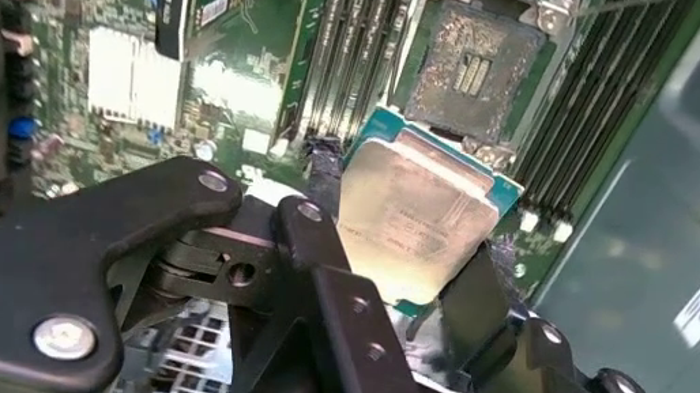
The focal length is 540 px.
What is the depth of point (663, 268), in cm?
23.0
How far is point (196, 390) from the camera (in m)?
0.32
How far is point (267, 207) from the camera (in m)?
0.12
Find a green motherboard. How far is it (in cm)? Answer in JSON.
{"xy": [300, 31], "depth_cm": 22.9}
